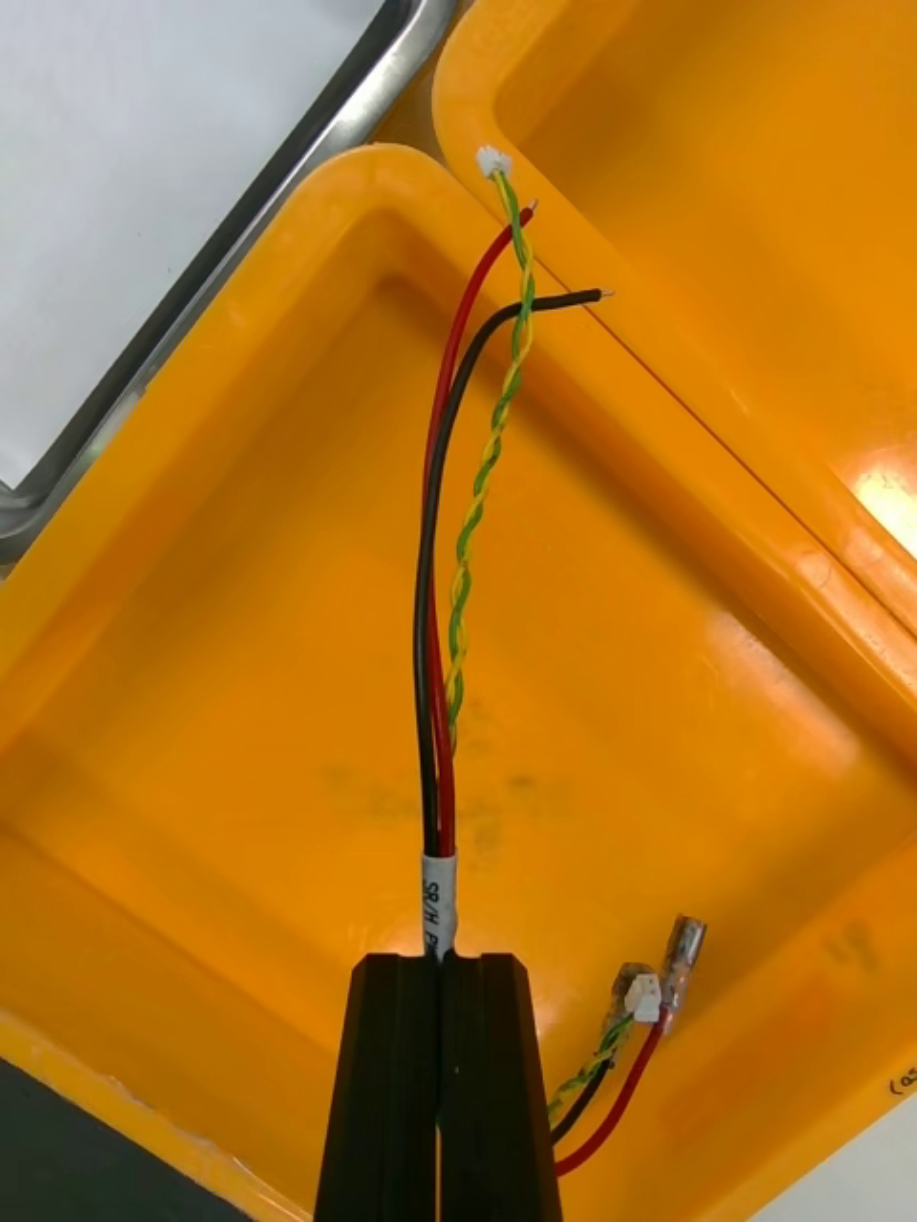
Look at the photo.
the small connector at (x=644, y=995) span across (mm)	16
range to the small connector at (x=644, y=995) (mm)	320
